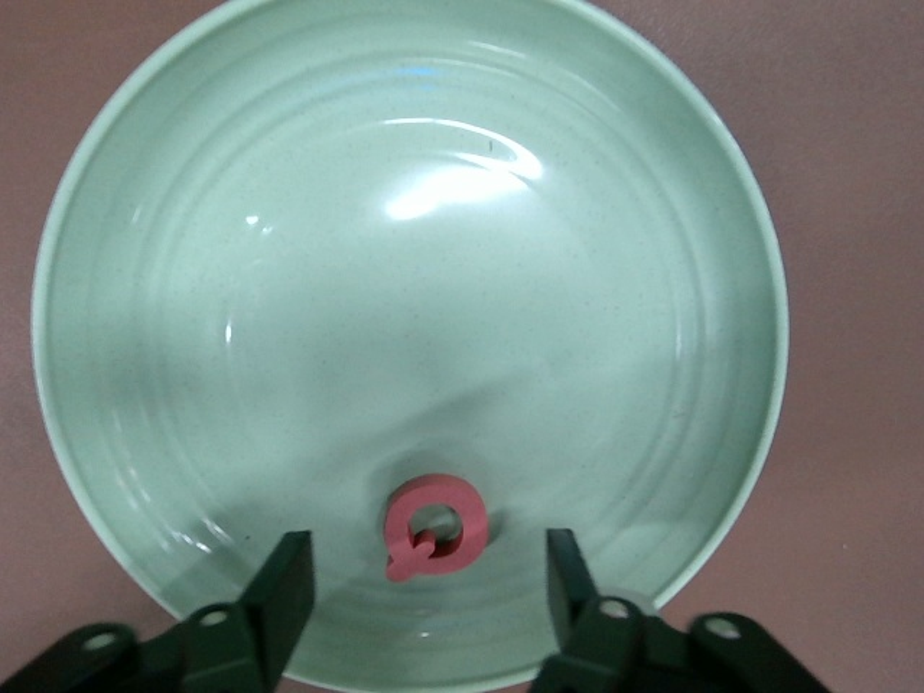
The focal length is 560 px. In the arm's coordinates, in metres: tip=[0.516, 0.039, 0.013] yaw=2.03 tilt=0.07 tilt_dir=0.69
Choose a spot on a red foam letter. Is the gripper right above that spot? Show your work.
Red foam letter: at (435, 527)
Where the gripper would land: (430, 527)
Error right in the picture ≈ 0.002 m
Error up in the picture ≈ 0.000 m
Picture right, in the arm's axes = (cos(yaw), sin(yaw)) = (cos(2.03), sin(2.03)) = (-0.443, 0.896)
Picture up, in the arm's axes = (-sin(yaw), cos(yaw)) = (-0.896, -0.443)
Move = error right × picture right + error up × picture up = 0.002 × (-0.443, 0.896) + 0.000 × (-0.896, -0.443) = (-0.001, 0.002) m
New position = tip + move = (0.516, 0.039) + (-0.001, 0.002) = (0.515, 0.041) m
Distance to move = √((-0.001)² + 0.002²) = 0.002 m
Lined up (within 0.02 m)? 0.002 < 0.02, so yes
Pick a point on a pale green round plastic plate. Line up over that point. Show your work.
Pale green round plastic plate: at (217, 289)
Where the gripper would land: (430, 527)
Error right in the picture ≈ -0.060 m
Error up in the picture ≈ 0.078 m
Picture right, in the arm's axes = (cos(yaw), sin(yaw)) = (cos(2.03), sin(2.03)) = (-0.443, 0.896)
Picture up, in the arm's axes = (-sin(yaw), cos(yaw)) = (-0.896, -0.443)
Move = error right × picture right + error up × picture up = -0.060 × (-0.443, 0.896) + 0.078 × (-0.896, -0.443) = (-0.043, -0.088) m
New position = tip + move = (0.516, 0.039) + (-0.043, -0.088) = (0.473, -0.049) m
Distance to move = √((-0.043)² + (-0.088)²) = 0.098 m
Lined up to begin with (within 0.02 m)? 0.098 ≥ 0.02, so no
